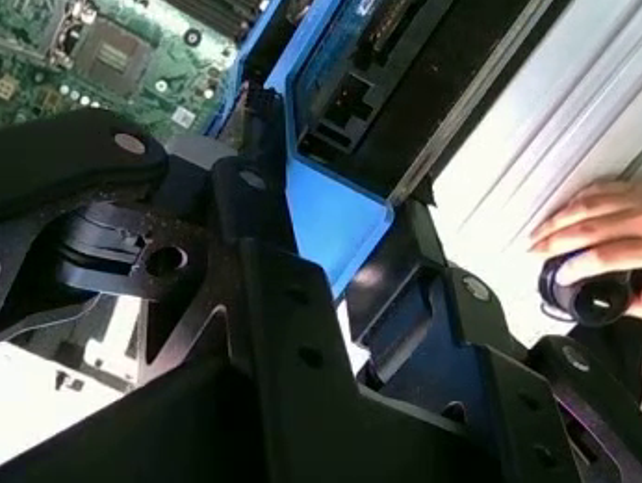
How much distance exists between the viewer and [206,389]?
0.08m

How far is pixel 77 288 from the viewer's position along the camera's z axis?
0.10 m

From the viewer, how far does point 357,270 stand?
136 mm

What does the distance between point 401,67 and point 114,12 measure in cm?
36.4

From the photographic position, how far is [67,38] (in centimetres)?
45.4

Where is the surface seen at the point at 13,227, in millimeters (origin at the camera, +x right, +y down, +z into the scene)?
(-36, -2, 85)

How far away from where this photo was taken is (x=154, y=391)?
7.8 cm

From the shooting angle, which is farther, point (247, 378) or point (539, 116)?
point (539, 116)

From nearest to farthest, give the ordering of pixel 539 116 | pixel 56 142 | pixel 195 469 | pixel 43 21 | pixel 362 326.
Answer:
pixel 195 469, pixel 56 142, pixel 362 326, pixel 43 21, pixel 539 116

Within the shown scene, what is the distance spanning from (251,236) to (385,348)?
0.04 metres

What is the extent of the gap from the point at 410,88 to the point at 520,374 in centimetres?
5.8

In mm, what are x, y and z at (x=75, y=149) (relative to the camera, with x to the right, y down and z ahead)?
(-33, -12, 97)

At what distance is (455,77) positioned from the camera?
0.13m

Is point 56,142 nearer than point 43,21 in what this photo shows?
Yes

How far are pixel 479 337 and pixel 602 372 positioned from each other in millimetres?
25

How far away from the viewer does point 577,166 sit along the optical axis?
534 mm

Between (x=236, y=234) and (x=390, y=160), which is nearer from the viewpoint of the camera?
(x=236, y=234)

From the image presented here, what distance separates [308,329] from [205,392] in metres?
0.01

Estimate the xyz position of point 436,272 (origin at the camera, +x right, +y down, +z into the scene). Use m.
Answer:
(0.019, 0.005, 0.121)

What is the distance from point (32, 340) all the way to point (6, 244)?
34.0cm

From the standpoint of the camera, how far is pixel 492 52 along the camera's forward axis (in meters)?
0.13

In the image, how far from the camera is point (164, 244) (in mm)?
108

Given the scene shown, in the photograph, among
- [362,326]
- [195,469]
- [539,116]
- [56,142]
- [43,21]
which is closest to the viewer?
[195,469]
